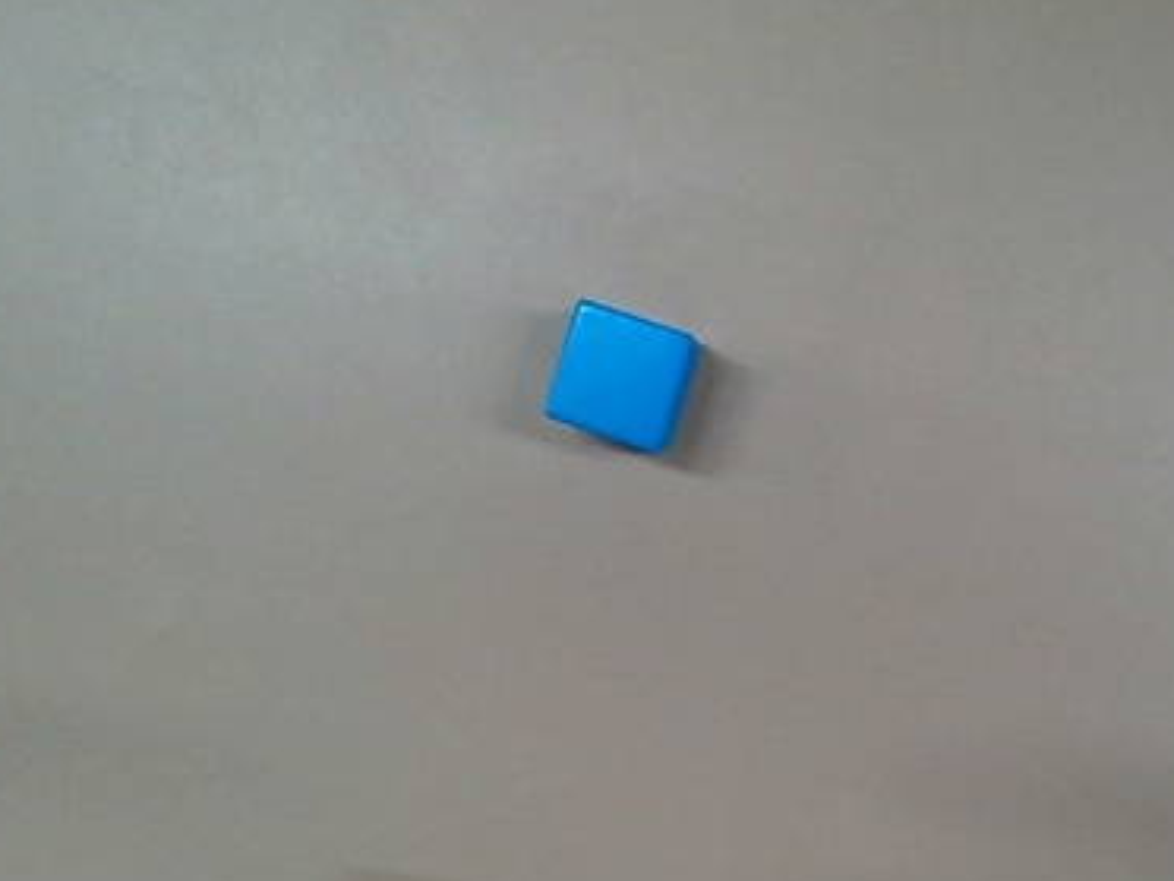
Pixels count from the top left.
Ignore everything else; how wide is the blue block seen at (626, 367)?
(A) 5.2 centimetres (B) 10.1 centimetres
A

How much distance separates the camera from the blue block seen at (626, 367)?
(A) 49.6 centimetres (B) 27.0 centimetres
A

